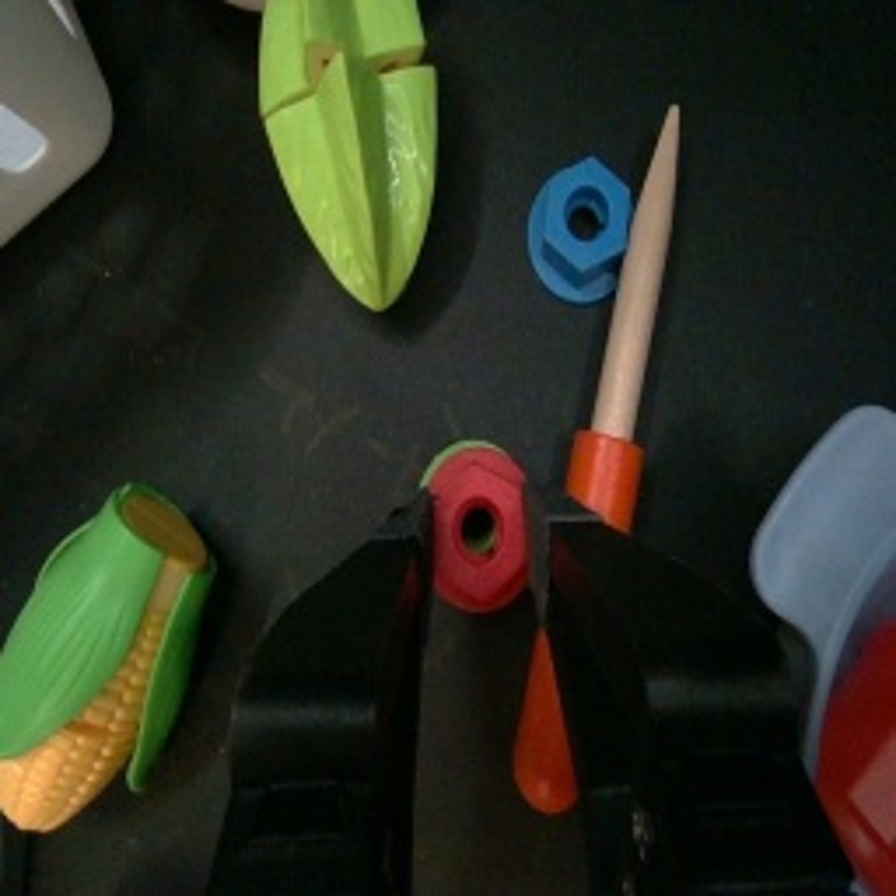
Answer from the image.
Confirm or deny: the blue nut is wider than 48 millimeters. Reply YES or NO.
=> NO
